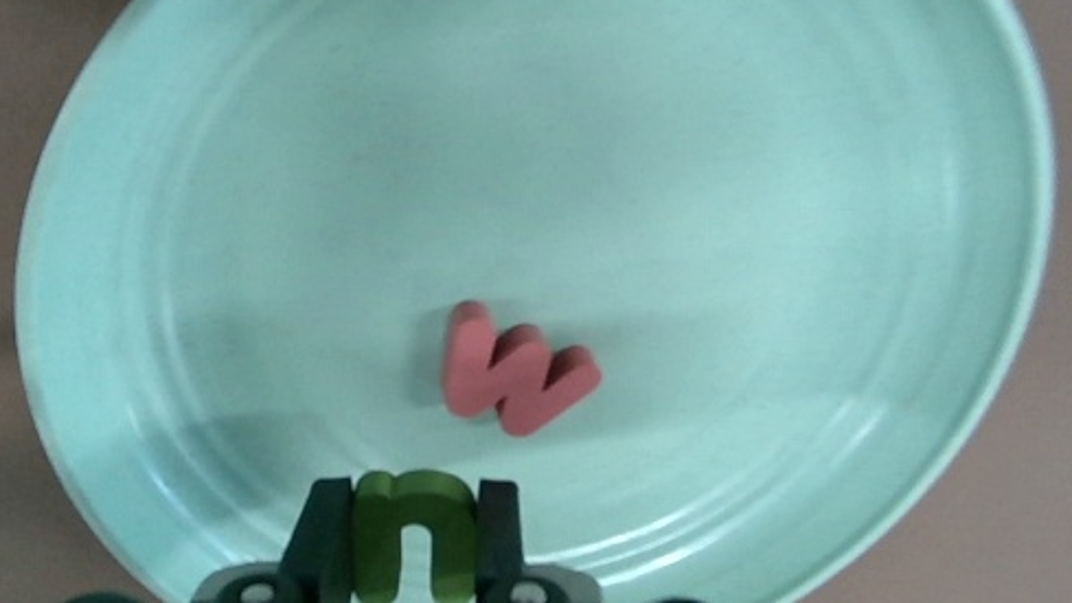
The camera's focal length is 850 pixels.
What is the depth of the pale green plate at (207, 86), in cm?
15.7
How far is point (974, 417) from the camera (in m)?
0.188
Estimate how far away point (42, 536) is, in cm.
19.7
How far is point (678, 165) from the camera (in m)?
0.176
